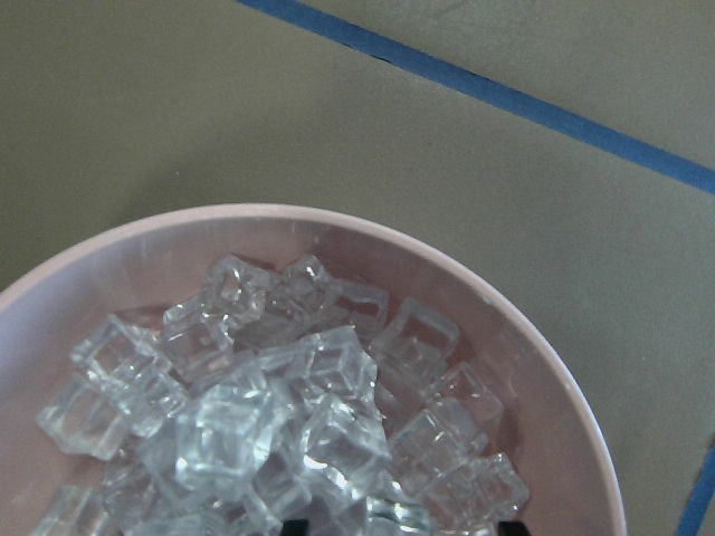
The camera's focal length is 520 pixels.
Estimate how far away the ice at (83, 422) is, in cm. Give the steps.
Physical span: about 2.8 cm
Opposite edges: (54, 398), (116, 449)
Span in pixels = sqrt((116 - 54)^2 + (449 - 398)^2) = 80 px
Distance = focal length * physical span / span in pixels = 520 * 2.8 / 80 = 18.2 cm
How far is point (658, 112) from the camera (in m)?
0.237
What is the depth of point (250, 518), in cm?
16.8
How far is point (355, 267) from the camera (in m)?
0.181
